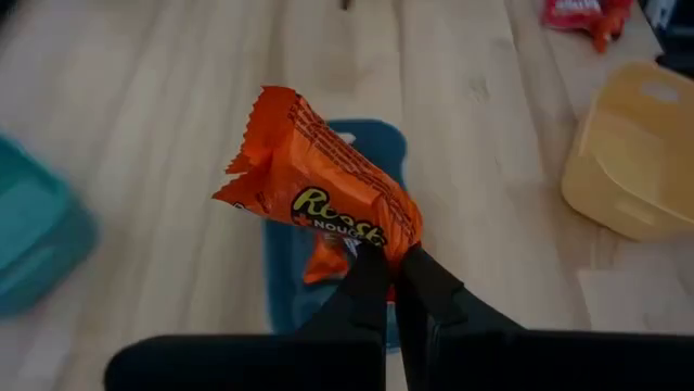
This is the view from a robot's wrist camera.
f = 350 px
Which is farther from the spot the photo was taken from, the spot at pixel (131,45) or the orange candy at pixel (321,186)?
The spot at pixel (131,45)
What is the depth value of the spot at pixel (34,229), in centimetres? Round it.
25 cm
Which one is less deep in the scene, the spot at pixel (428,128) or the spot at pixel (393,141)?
The spot at pixel (393,141)
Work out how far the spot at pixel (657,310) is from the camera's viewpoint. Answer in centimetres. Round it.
28 cm
